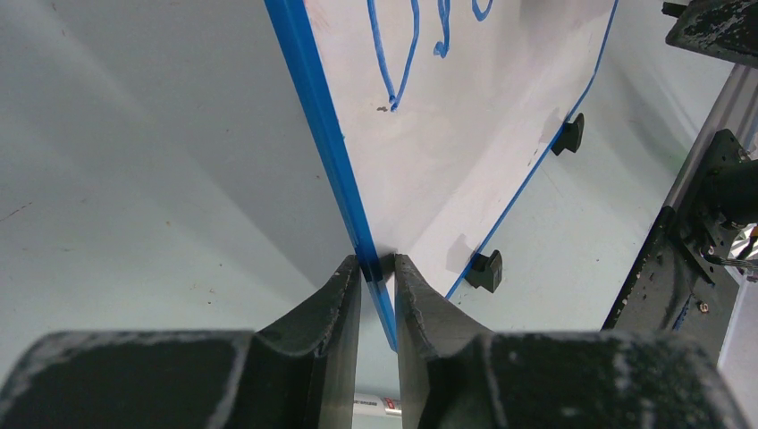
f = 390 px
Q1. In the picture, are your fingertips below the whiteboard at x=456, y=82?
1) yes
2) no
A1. 1

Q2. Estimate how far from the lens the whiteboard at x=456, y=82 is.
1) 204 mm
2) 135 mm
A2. 2

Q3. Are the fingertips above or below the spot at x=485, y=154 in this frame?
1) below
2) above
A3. 1

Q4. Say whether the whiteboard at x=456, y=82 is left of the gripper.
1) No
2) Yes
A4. 1

